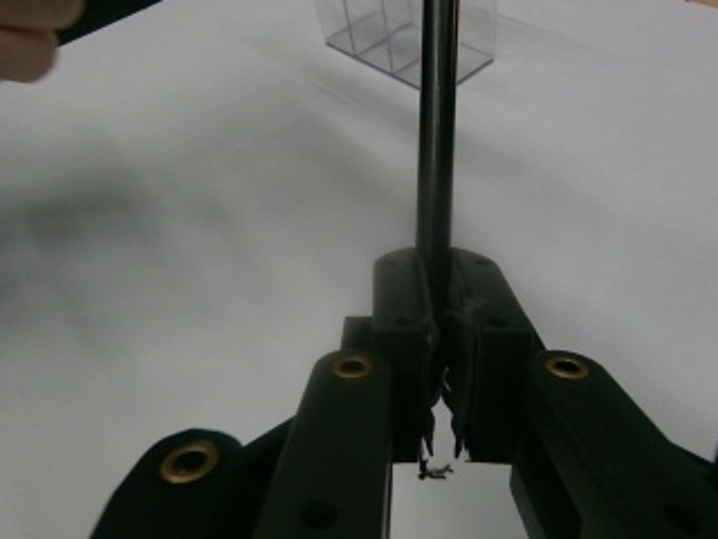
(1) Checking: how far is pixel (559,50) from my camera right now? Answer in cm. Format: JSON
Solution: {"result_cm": 32.1}
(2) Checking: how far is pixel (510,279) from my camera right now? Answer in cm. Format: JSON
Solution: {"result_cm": 22.0}
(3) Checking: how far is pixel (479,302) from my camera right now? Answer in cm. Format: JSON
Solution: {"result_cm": 8.2}
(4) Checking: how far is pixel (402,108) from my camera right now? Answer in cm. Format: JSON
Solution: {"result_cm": 31.1}
